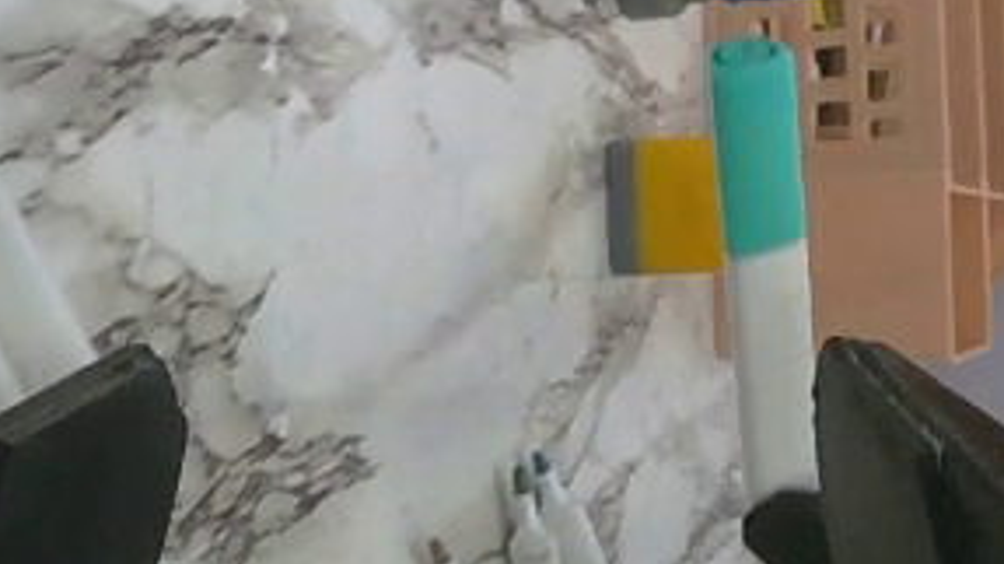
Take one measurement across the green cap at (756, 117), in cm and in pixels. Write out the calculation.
Actual span ≈ 2.9 cm
Edge pixels: (751, 39), (766, 248)
Span in pixels = √((766 − 751)² + (248 − 39)²) = 210 px
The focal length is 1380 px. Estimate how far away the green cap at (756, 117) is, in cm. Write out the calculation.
Distance from the camera = focal length × actual span / span in pixels = 1380 × 2.9 / 210 = 19.1 cm
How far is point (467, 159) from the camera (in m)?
0.359
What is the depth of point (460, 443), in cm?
34.9
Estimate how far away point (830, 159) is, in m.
0.502
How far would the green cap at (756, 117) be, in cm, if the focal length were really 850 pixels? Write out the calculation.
Distance from the camera = focal length × actual span / span in pixels = 850 × 2.9 / 210 = 11.7 cm
